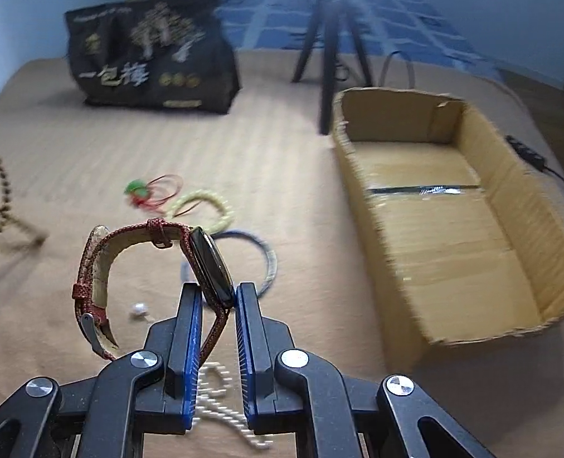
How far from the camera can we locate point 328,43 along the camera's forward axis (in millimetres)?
341

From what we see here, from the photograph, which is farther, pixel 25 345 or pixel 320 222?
pixel 320 222

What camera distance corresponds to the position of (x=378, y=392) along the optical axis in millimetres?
73

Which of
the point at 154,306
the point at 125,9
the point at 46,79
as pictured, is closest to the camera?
the point at 154,306

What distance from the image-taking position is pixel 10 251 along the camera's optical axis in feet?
0.83

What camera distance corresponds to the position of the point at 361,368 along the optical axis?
21.6 cm

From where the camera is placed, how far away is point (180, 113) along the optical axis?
0.40 m

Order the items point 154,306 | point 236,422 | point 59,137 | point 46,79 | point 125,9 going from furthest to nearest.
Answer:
point 46,79 > point 59,137 > point 125,9 > point 154,306 > point 236,422

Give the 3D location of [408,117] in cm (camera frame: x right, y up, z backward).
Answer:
(14.3, 11.8, -34.7)

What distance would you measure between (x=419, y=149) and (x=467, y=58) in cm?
47.1

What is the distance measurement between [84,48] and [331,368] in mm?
477

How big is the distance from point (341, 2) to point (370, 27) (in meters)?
0.46

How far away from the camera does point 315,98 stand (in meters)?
0.43

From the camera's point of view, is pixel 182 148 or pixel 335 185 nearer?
pixel 335 185

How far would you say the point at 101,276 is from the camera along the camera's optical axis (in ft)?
0.39

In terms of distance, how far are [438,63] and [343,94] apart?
40.1cm

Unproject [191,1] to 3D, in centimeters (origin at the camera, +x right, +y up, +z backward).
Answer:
(-9.0, 25.1, -30.7)

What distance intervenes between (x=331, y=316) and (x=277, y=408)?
17.5cm

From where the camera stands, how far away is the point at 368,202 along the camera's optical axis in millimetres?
227

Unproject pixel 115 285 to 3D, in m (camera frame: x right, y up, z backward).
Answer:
(-0.129, -0.046, -0.244)

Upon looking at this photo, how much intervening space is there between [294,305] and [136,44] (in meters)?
0.35

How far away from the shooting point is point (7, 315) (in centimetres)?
21.3

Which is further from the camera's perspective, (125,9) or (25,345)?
(125,9)
